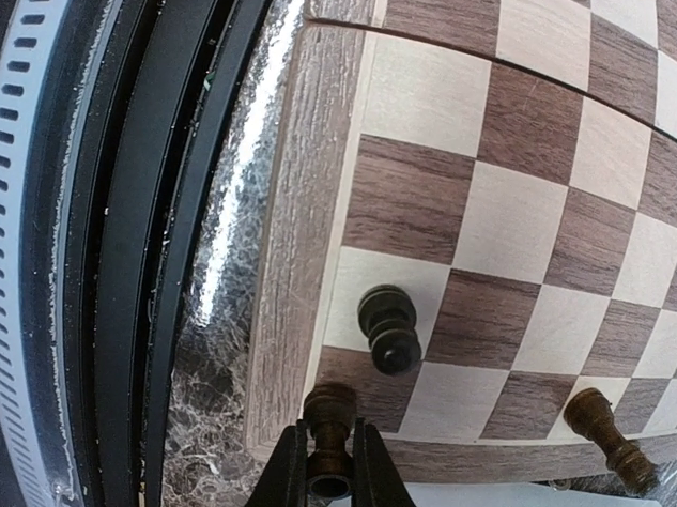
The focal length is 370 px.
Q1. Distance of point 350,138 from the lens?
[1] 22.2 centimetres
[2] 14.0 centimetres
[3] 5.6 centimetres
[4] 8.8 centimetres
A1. 4

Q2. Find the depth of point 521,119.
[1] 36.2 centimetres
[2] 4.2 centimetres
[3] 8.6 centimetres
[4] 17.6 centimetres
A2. 3

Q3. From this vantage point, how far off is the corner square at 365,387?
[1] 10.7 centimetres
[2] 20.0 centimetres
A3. 1

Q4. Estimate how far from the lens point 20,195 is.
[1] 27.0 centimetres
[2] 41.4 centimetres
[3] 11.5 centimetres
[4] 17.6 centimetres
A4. 3

